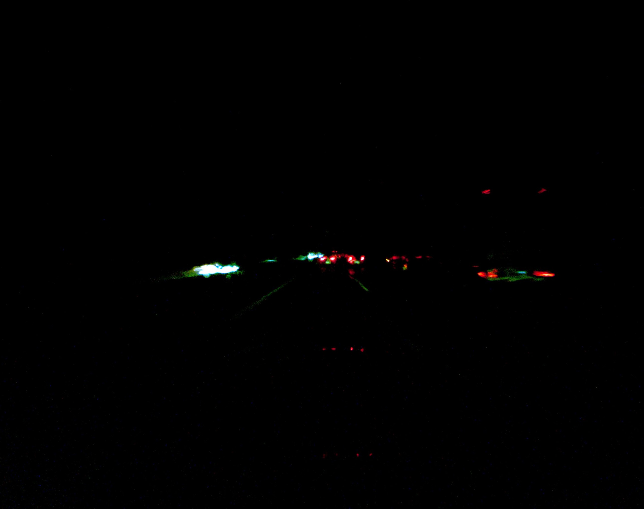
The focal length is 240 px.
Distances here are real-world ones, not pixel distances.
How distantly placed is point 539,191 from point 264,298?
35.0 ft

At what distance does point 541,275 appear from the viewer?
8.73 m

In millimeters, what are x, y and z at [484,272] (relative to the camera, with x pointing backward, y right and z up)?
(-9495, 6214, -767)

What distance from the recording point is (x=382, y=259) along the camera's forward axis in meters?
54.5

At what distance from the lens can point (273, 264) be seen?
709 inches

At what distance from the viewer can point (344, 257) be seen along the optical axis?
54302 millimetres

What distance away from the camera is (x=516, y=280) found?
867cm

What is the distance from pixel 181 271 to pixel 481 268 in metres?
11.4

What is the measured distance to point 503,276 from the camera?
871 centimetres

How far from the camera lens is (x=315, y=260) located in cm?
2984

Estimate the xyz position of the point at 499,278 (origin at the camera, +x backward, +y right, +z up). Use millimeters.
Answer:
(-8738, 6267, -901)

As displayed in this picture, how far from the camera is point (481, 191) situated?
9743 mm

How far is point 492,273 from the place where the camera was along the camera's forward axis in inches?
382

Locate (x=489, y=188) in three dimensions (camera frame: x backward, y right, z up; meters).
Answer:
(-9.25, 6.27, 2.45)
